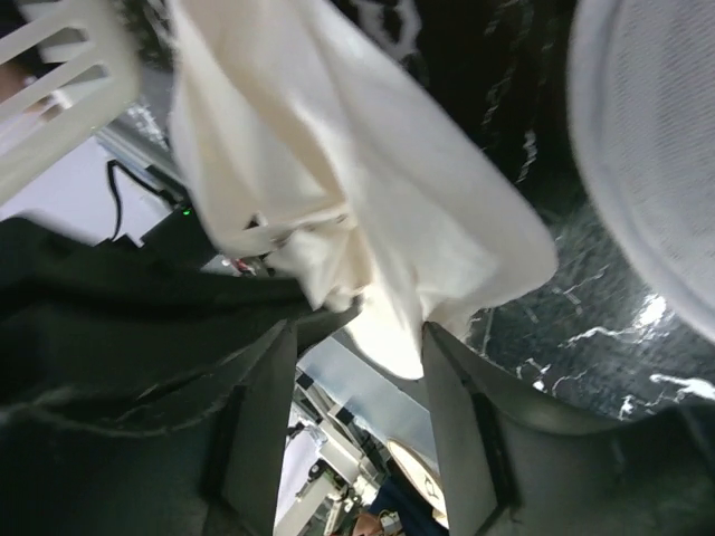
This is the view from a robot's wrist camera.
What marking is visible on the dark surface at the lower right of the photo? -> White, marble-like veins
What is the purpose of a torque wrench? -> A torque wrench is used to tighten a fastener to a specified torque.
Is it a move to the right to line the TCP up with the spot located at (648, 158)? Answer yes or no. -> yes
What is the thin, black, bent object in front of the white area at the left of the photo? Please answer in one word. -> Cable
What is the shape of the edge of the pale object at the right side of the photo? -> The edge of the pale object is curved.
What depth would a depth sensor at the camera report for the spot located at (648, 158) (cm)? Just the number. -> 9.6
